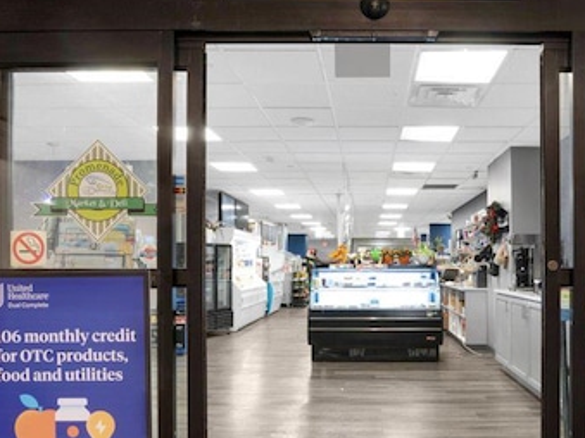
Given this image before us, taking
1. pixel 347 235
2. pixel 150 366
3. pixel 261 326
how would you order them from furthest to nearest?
pixel 347 235, pixel 261 326, pixel 150 366

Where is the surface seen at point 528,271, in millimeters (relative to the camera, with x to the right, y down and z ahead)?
(2815, 623, 6375)

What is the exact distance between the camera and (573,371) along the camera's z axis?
7.90 ft

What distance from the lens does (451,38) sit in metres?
2.66

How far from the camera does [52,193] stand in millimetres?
2919

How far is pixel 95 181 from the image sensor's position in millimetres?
2878

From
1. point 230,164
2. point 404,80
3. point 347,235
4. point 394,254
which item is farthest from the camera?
point 347,235

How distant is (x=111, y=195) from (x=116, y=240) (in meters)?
0.22

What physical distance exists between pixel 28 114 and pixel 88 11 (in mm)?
610

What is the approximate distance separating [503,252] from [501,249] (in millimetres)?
112

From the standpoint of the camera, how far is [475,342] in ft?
26.3

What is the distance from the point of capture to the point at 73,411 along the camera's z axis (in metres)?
2.72

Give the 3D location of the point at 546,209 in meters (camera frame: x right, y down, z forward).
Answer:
(1.19, -0.05, 2.52)

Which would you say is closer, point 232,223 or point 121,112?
point 121,112

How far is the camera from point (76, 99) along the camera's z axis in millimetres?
2697

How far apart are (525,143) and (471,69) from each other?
2.92 m

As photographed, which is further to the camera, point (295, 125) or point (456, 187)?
point (456, 187)

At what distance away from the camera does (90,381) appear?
8.91 feet

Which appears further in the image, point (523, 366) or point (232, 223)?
point (232, 223)

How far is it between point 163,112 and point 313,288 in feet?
15.6

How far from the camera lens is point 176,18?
2789mm

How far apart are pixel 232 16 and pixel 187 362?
1616 millimetres

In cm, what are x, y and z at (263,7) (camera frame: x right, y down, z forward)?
(-12, -96, 273)
